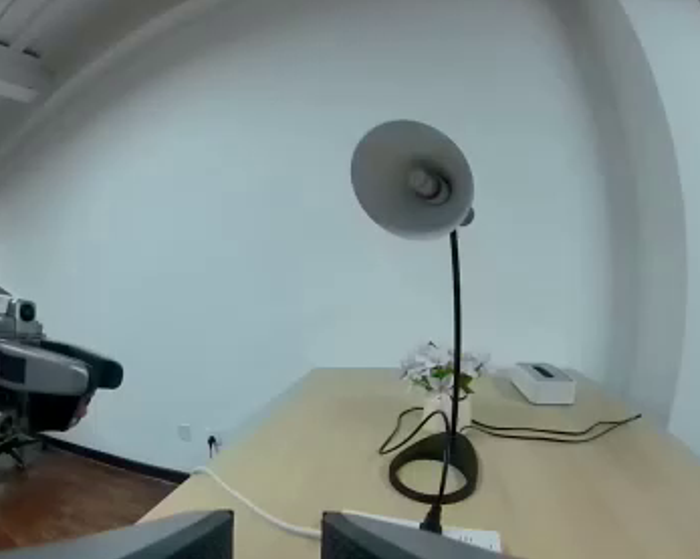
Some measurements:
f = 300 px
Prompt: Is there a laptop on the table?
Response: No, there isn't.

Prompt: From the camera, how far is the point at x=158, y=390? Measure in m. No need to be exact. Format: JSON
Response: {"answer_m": 1.3}

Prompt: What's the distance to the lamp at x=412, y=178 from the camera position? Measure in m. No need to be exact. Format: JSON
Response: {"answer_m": 0.4}

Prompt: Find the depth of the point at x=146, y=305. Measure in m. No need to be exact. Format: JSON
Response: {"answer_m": 1.3}

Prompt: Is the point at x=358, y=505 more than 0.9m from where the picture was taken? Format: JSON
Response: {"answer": false}

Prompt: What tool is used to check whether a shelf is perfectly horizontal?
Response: A spirit level.

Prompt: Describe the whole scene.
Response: A light wooden table stands against a plain pale wall, holding a desk lamp, white flowers, a white box and some cables. Two dark gripper fingers show at the bottom edge, and part of a grey and black machine is visible at the left above a reddish-brown floor.

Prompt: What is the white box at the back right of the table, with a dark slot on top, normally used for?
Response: Probably holding tissues.

